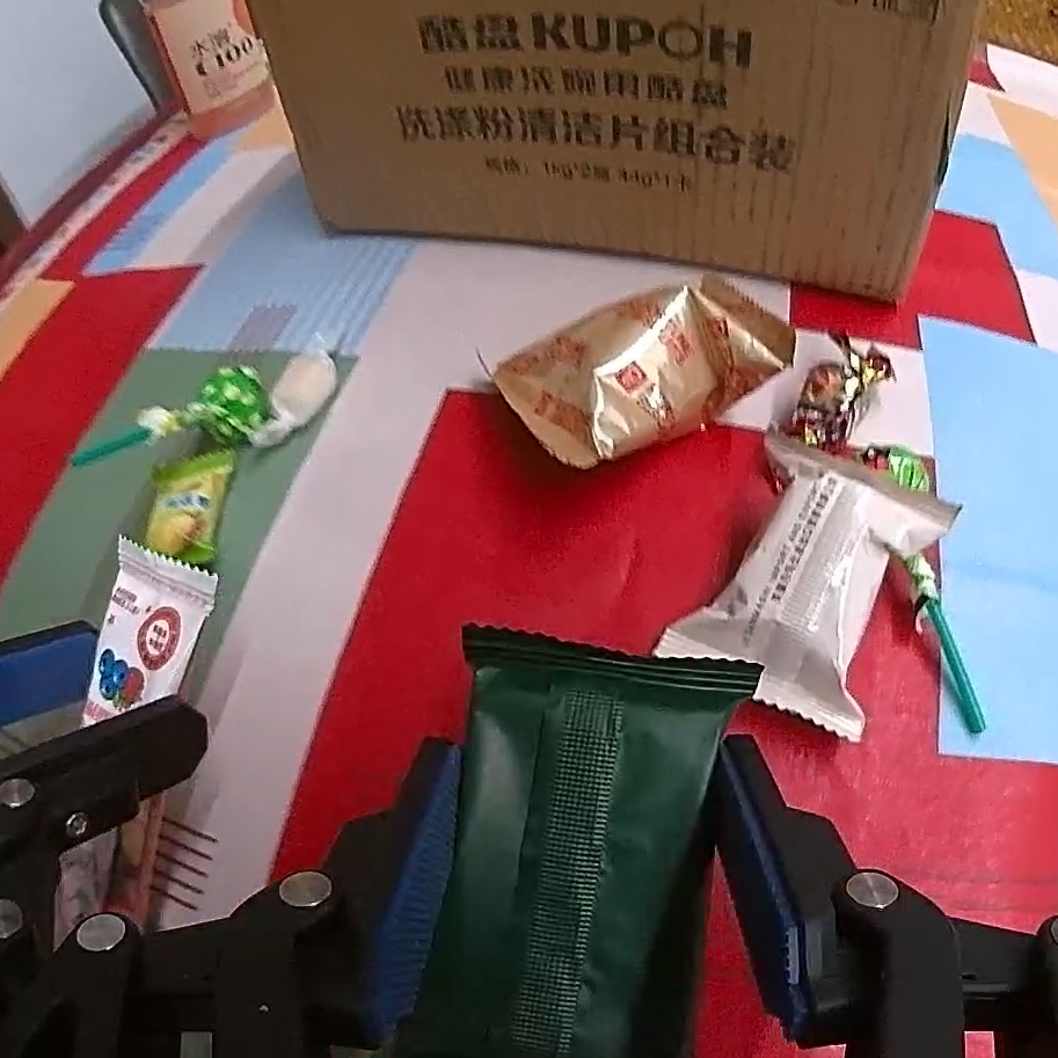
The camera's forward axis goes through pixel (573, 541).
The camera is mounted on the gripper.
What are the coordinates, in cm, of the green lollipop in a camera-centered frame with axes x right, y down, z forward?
(-11.1, -5.0, 19.9)
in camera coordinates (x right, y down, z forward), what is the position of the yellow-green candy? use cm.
(-11.6, -1.8, 18.6)
